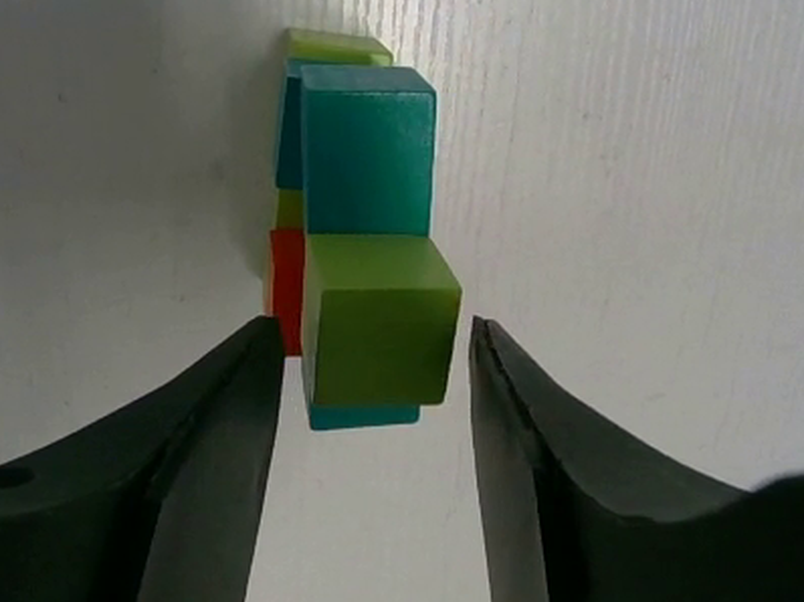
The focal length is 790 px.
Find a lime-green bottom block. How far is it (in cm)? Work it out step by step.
Pixel: (382, 293)
Edges: (380, 235), (380, 407)
Size in pixels = 407 − 235 = 172 px
True size ≈ 3.2 cm
Distance = focal length × true size ÷ size in pixels = 790 × 3.2 ÷ 172 = 14.7 cm
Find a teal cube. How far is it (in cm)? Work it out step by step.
Pixel: (364, 116)
Edges: (368, 67), (368, 233)
Size in pixels = 233 − 67 = 166 px
True size ≈ 3.3 cm
Distance = focal length × true size ÷ size in pixels = 790 × 3.3 ÷ 166 = 15.7 cm
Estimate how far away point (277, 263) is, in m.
0.186
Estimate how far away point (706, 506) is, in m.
0.068
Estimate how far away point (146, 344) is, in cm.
23.7
